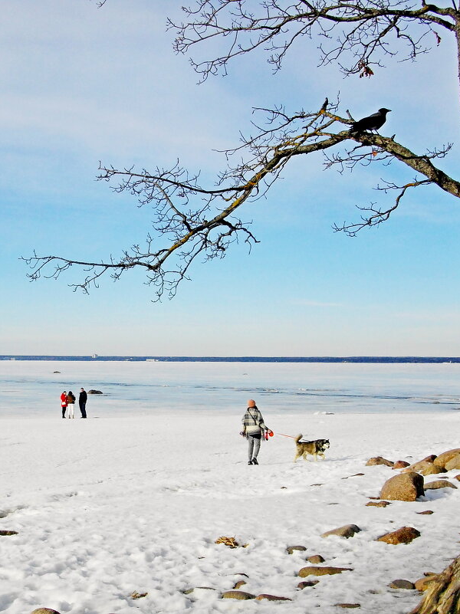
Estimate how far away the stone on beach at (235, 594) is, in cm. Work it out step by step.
Opposite edges: (221, 593), (254, 596)
Real size ~ 33.5 cm
Apparent size = sqrt((254 - 221)**2 + (596 - 593)**2) = 33 px
Focal length ~ 650 px
Distance = focal length * real size / apparent size = 650 * 33.5 / 33 = 659.8 cm
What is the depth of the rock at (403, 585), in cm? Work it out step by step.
Opposite edges: (388, 584), (415, 585)
Real size ~ 27.0 cm
Apparent size = sqrt((415 - 388)**2 + (585 - 584)**2) = 27 px
Distance = focal length * real size / apparent size = 650 * 27.0 / 27 = 650.0 cm
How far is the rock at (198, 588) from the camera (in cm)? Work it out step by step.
Opposite edges: (180, 592), (213, 587)
Real size ~ 35.4 cm
Apparent size = sqrt((213 - 180)**2 + (592 - 587)**2) = 33 px
Distance = focal length * real size / apparent size = 650 * 35.4 / 33 = 697.3 cm
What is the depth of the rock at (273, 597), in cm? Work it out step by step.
Opposite edges: (255, 596), (290, 599)
Real size ~ 34.6 cm
Apparent size = sqrt((290 - 255)**2 + (599 - 596)**2) = 35 px
Distance = focal length * real size / apparent size = 650 * 34.6 / 35 = 642.6 cm
